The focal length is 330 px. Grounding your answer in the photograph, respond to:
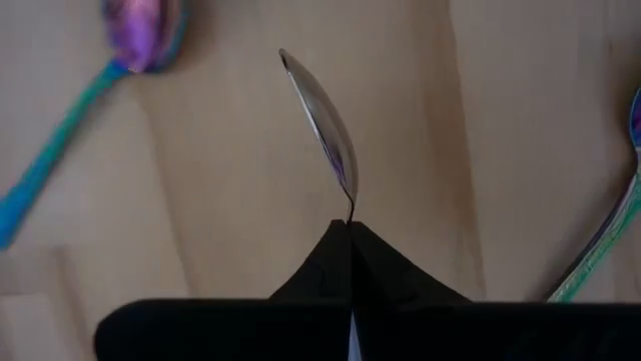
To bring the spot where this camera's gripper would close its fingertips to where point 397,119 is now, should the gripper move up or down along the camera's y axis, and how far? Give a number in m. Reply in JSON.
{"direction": "up", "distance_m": 0.044}

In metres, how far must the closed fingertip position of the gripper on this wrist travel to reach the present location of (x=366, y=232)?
0.015

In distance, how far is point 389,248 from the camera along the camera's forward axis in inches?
3.29

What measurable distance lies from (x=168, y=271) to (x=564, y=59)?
187 millimetres

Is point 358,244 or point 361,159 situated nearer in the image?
point 358,244

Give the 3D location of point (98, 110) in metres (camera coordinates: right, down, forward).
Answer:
(-0.104, -0.034, 0.149)

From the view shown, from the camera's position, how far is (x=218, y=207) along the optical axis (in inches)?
5.77

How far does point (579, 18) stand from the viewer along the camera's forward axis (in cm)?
10.9

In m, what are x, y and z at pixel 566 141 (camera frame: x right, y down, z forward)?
(0.088, -0.015, 0.117)

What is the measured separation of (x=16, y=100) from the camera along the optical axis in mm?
156

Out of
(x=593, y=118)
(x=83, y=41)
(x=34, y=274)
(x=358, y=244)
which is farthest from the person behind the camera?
(x=34, y=274)

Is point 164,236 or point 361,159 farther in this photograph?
point 164,236

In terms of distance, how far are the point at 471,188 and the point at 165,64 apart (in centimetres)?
13.4

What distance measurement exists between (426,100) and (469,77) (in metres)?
0.017

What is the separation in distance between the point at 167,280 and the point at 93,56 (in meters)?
0.109

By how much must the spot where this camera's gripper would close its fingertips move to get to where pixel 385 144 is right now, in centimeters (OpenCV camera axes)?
(1.5, -3.5, 1.9)

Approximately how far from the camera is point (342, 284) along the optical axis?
0.065m

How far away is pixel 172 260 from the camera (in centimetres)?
15.6

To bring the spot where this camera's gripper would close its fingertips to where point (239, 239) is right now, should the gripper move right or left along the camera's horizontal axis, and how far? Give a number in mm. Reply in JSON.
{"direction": "left", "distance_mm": 48}

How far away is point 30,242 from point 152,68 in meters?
0.120

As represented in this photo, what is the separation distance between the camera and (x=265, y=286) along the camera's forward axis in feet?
0.491

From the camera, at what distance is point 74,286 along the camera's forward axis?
0.557 ft

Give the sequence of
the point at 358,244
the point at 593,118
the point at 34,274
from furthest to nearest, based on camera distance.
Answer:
1. the point at 34,274
2. the point at 593,118
3. the point at 358,244

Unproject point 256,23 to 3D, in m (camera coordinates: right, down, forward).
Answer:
(-0.026, -0.064, 0.129)

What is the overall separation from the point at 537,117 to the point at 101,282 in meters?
0.212

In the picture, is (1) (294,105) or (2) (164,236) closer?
(1) (294,105)

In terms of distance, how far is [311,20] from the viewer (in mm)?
126
